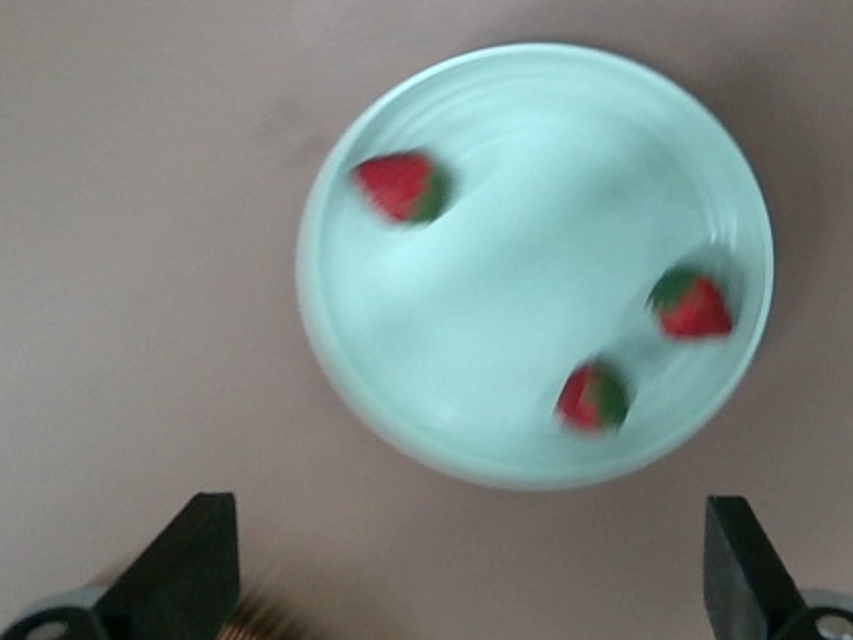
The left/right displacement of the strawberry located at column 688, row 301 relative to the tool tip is 8.0cm right.
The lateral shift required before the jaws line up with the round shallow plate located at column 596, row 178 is 4.1cm right.
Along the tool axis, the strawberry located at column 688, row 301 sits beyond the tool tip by 17.5cm.
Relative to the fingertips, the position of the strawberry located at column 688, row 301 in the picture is higher.
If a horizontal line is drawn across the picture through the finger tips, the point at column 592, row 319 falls above it.
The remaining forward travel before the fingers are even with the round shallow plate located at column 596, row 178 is 18.6cm.
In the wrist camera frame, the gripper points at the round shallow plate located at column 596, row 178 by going up.
